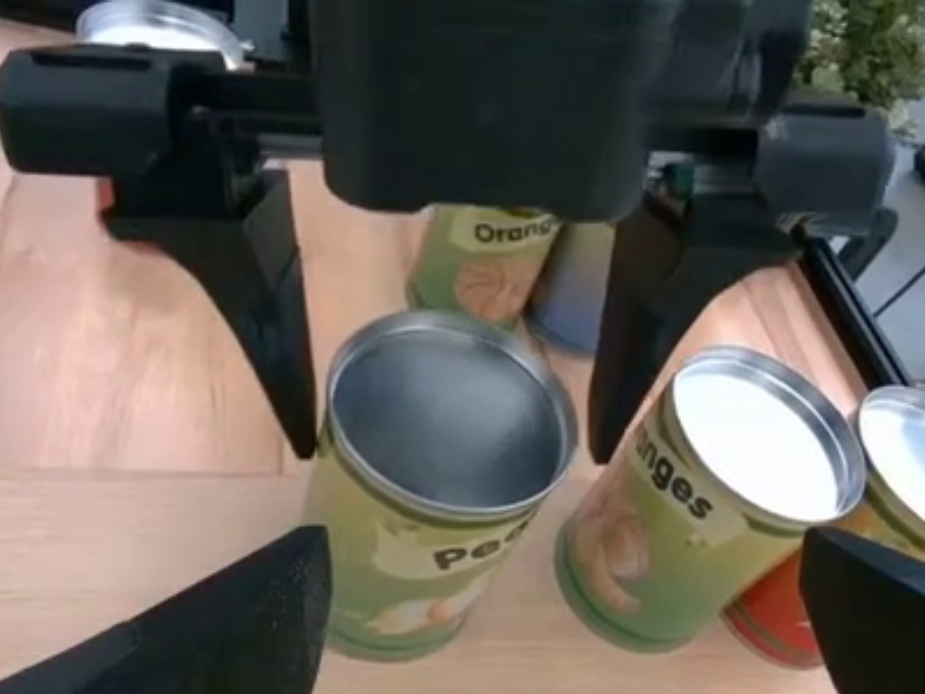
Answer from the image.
The width of the green can is 6.0 cm.
The range from the camera to the shelf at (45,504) is 25.4 cm.
The distance of the green can at (439,487) from the shelf is about 15.5 cm.
